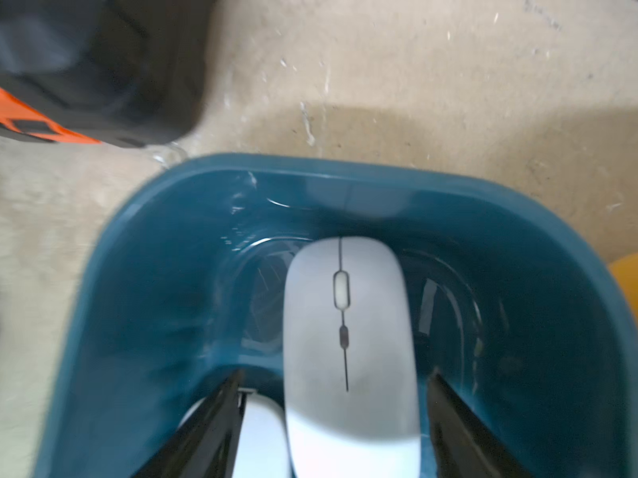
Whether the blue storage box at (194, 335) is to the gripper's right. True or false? false
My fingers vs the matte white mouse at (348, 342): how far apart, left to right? right 0.7 centimeters
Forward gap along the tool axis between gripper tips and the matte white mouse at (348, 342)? ~1.4 centimeters
